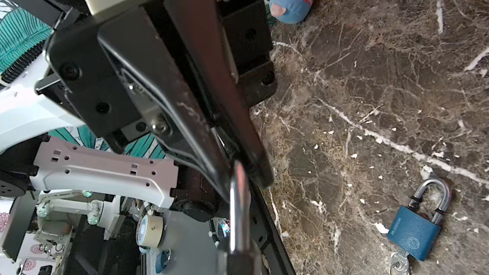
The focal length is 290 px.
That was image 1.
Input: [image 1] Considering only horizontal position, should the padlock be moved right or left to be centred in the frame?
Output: left
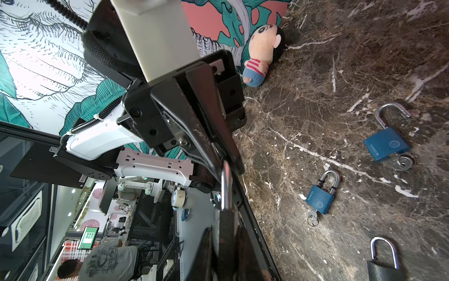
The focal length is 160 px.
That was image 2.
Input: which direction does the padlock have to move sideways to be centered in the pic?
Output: left
